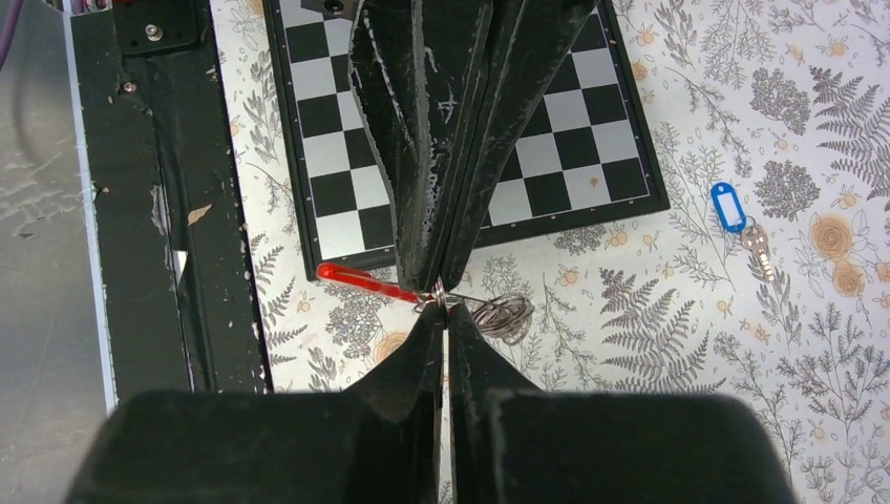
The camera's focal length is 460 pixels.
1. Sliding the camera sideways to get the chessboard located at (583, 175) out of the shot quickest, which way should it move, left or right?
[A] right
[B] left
B
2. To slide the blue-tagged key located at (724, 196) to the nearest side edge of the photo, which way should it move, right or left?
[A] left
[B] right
B
